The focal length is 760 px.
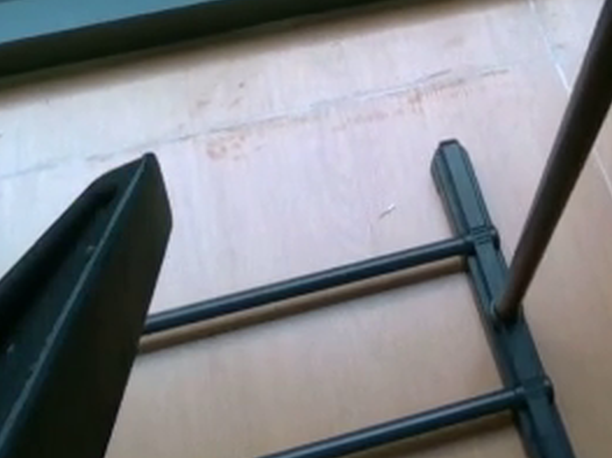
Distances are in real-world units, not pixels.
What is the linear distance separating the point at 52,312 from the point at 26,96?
0.552m

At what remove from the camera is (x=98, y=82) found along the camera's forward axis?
65.9 centimetres

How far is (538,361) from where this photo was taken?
19.73 inches

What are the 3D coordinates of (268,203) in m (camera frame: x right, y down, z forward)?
(-0.027, -0.020, 0.592)

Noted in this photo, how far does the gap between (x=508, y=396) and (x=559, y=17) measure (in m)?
0.351

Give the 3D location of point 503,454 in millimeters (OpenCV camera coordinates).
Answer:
(131, 149, 494)

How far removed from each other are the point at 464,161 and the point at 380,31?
161 millimetres

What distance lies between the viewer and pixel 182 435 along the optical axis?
0.523 m

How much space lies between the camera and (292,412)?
0.521 m

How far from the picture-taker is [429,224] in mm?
571

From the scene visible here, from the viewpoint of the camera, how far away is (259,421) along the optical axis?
0.520 meters

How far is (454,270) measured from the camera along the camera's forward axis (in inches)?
21.69

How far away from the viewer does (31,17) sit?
651 millimetres

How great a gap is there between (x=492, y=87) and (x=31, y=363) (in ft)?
1.792

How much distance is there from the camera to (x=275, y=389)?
528 mm

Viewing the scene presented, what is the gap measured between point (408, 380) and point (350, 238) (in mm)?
115

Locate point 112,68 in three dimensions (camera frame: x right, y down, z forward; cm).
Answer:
(-16.1, -13.6, 66.3)

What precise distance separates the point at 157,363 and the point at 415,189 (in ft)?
0.748
